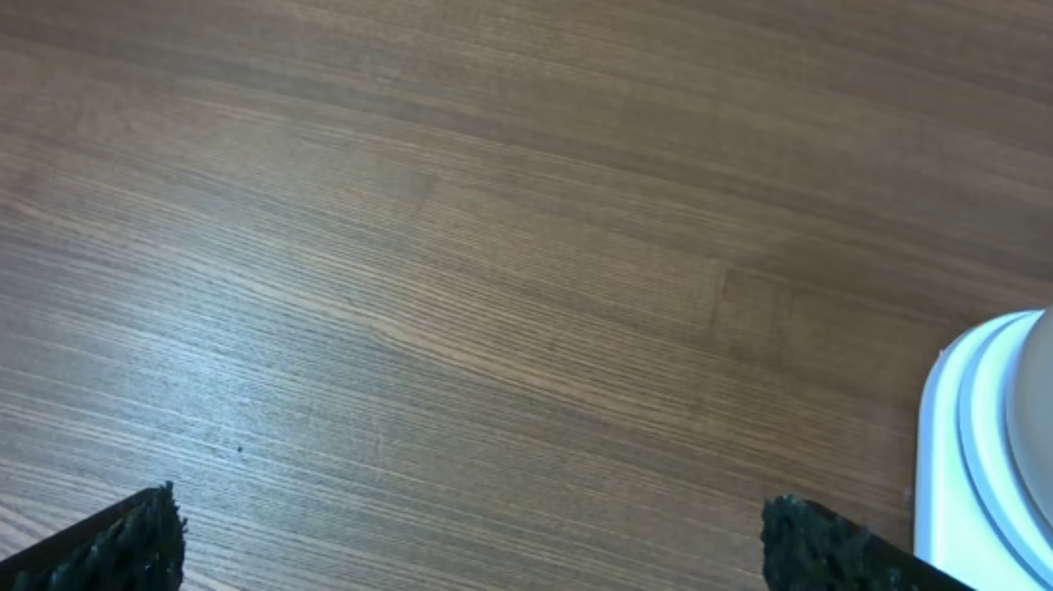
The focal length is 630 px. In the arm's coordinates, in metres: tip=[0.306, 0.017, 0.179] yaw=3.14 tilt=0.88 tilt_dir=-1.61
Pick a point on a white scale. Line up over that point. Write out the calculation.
White scale: pixel (984, 537)
Going straight down, the gripper lands at: (461, 566)
Offset right in the picture ≈ 0.220 m
Offset up in the picture ≈ 0.011 m
Picture right, in the arm's axes = (cos(yaw), sin(yaw)) = (cos(3.14), sin(3.14)) = (-1.000, 0.002)
Picture up, in the arm's axes = (-sin(yaw), cos(yaw)) = (-0.002, -1.000)
Move = offset right · picture right + offset up · picture up = 0.220 · (-1.000, 0.002) + 0.011 · (-0.002, -1.000) = (-0.220, -0.011) m
Goal = tip + move = (0.306, 0.017) + (-0.220, -0.011) = (0.086, 0.006) m
Length of the move = √((-0.220)² + (-0.011)²) = 0.220 m
Lined up to begin with (within 0.02 m)? 0.220 ≥ 0.02, so no
